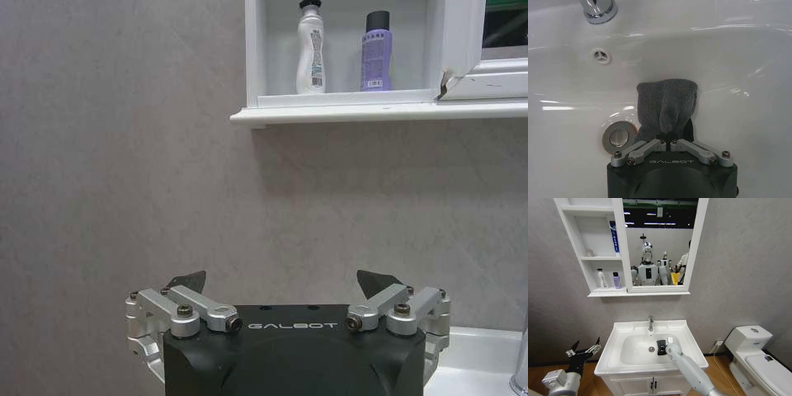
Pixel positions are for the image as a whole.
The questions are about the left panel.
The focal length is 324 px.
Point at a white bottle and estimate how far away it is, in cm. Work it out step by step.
Position in the image: (311, 49)
Edge pixels: (299, 46), (322, 46)
Span in pixels = 322 − 299 = 23 px
Real span ≈ 3.5 cm
Distance from the camera = focal length × real span ÷ span in pixels = 324 × 3.5 ÷ 23 = 49.3 cm
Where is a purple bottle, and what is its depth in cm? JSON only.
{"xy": [377, 51], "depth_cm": 47.0}
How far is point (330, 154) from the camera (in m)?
0.57
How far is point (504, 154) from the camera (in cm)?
52.1
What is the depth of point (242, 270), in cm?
64.2
